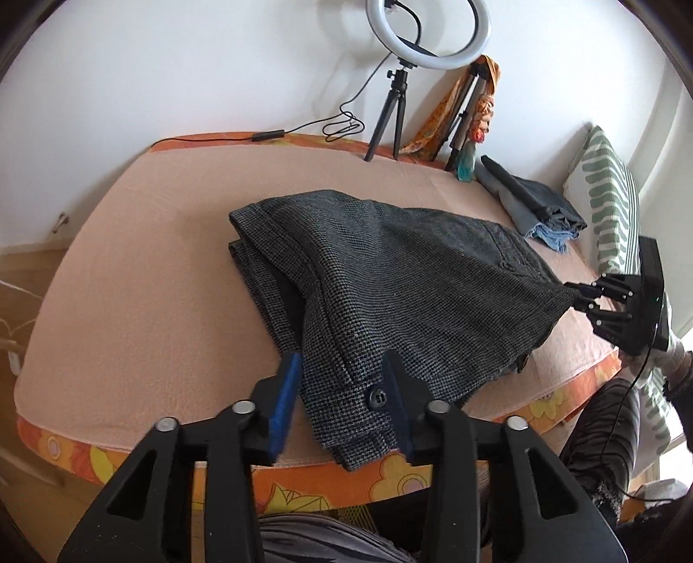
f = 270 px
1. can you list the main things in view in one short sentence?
there's a dark grey garment on a peach cover with orange floral edging, a ring light on a tripod, a stand with an orange scarf, some folded clothes, a green and white striped cushion and black grippers.
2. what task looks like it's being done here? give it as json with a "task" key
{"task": "folding or spreading out a dark grey garment"}
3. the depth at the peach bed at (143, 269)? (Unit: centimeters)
24.2
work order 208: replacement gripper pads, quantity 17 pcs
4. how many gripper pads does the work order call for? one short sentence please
the work order calls for 17 pcs.
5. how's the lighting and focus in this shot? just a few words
fairly bright, mostly in focus
